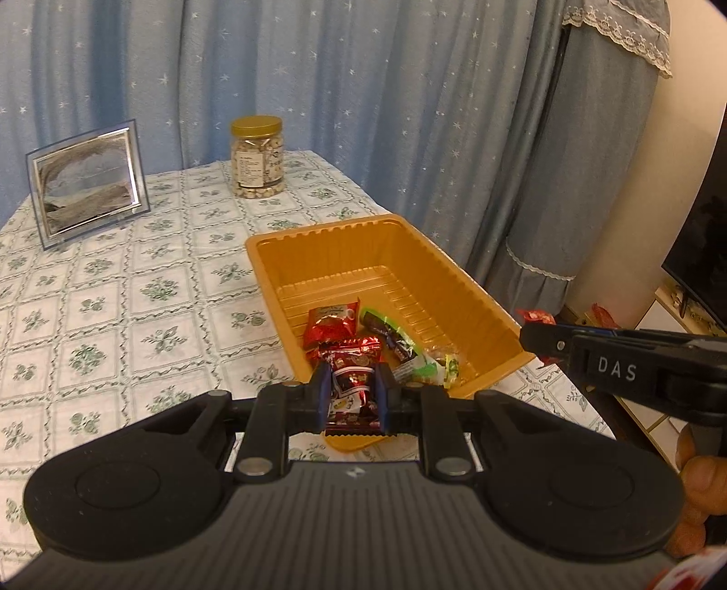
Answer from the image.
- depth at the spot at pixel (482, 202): 1273 millimeters
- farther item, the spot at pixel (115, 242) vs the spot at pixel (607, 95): the spot at pixel (607, 95)
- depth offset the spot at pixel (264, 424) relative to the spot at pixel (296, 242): -322 millimeters
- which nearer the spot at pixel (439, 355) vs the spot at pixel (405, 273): the spot at pixel (439, 355)
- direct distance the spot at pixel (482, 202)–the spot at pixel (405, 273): 1004 millimeters
